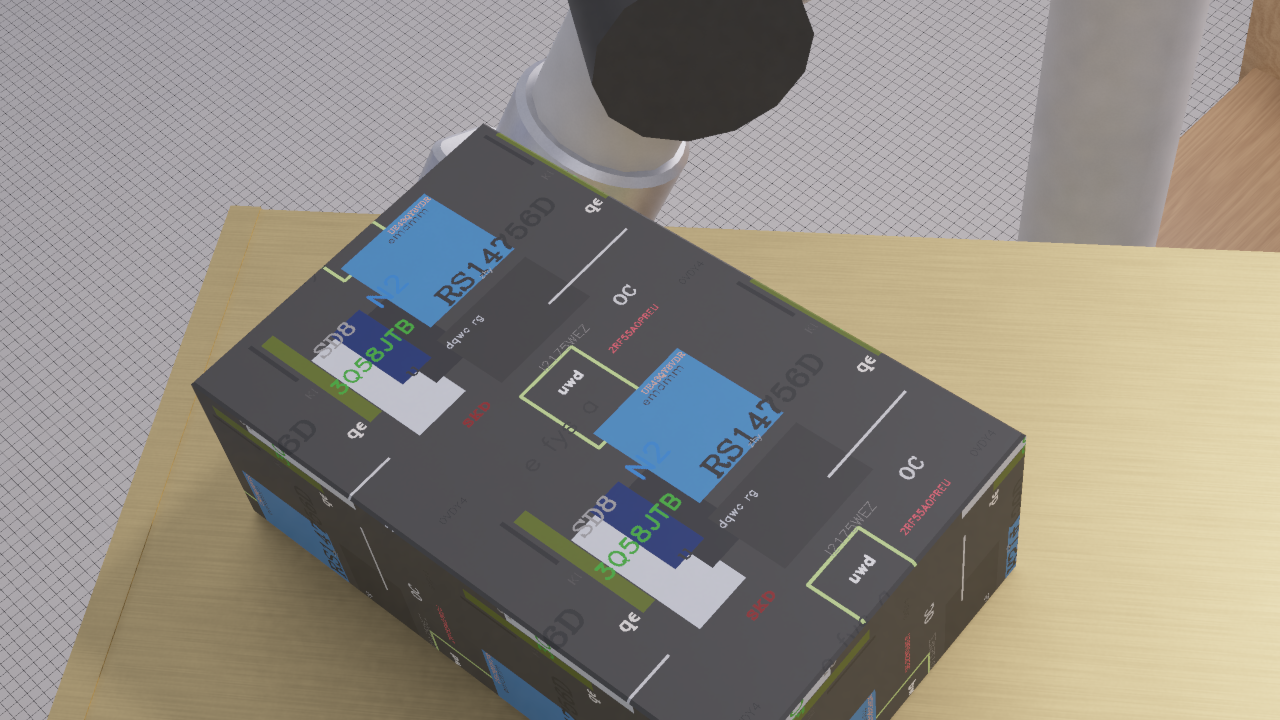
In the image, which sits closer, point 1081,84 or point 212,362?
point 212,362

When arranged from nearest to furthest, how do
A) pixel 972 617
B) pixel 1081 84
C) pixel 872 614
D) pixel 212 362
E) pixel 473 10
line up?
pixel 872 614, pixel 972 617, pixel 212 362, pixel 1081 84, pixel 473 10

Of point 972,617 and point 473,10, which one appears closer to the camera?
point 972,617

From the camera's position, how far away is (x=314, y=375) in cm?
44.4

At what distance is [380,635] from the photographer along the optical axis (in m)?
0.466

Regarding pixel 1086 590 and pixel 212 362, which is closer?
pixel 1086 590

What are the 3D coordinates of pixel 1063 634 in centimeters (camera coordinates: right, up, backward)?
(9.6, -6.2, -44.6)

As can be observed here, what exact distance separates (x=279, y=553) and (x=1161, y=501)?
0.701ft

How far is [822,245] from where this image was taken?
1.712 feet

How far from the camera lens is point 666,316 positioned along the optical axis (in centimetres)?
44.2

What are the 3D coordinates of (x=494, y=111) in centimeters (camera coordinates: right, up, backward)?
(-19.2, 32.7, -257.8)

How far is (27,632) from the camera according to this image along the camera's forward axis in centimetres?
217.5

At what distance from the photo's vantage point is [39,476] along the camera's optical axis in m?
2.303

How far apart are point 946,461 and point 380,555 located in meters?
0.127

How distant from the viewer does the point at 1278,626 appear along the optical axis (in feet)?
1.446

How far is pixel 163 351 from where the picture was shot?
7.860 ft

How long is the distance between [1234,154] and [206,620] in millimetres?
1101

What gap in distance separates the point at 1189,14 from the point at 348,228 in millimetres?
372

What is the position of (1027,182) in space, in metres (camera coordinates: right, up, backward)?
(0.171, 0.078, -0.864)

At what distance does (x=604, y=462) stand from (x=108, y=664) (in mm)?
139

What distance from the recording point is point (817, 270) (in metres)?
0.517

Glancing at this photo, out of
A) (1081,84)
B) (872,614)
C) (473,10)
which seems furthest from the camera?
(473,10)

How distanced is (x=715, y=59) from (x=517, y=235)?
0.250m
